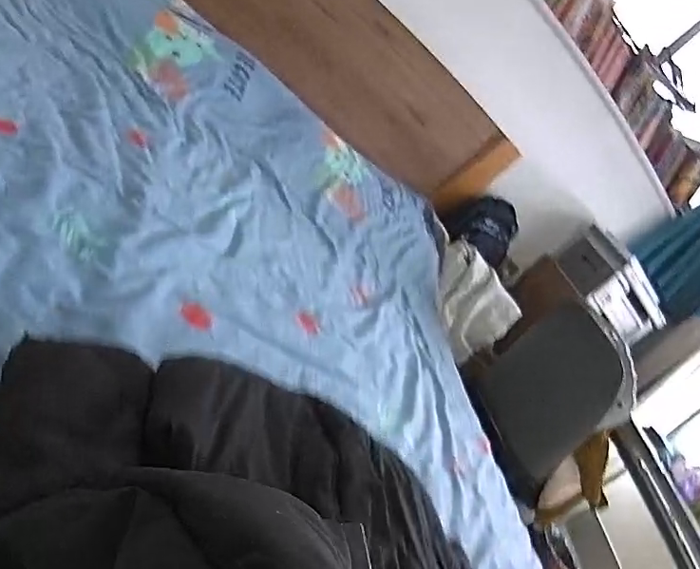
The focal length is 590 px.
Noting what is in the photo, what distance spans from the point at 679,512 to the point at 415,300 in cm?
105.4

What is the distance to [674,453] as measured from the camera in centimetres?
190.1

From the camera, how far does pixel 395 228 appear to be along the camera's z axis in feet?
5.397

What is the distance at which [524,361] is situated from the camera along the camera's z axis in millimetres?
1750

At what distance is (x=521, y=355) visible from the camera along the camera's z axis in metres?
1.765

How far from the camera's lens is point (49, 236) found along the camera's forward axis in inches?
21.87

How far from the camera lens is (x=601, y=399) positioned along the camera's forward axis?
152.1 centimetres

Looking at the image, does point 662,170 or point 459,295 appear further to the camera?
point 662,170

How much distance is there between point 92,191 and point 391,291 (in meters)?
0.852

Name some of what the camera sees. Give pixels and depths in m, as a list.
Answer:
- black puffy jacket [217,445]: 0.375 m
- wooden headboard [321,17]: 1.661 m

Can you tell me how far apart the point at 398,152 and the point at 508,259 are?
0.678 meters

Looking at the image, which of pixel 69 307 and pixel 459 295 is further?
pixel 459 295

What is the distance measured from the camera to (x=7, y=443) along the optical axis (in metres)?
0.296

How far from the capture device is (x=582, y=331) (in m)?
1.628

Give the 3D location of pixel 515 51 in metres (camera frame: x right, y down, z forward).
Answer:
(0.564, -0.808, 1.836)

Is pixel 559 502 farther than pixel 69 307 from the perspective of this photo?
Yes

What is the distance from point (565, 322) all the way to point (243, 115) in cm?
108.1

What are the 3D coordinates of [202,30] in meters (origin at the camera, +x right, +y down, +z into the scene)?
(-0.377, -0.701, 1.446)
